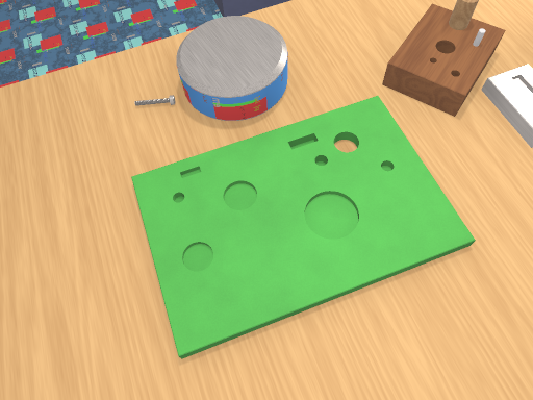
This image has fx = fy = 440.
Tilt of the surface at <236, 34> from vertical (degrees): 90
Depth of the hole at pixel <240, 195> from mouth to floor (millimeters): 4
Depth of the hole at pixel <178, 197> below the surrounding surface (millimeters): 6
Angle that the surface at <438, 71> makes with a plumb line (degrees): 90
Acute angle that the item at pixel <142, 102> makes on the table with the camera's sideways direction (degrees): 5
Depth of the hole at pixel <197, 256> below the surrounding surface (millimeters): 3
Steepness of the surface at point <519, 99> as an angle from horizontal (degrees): 1
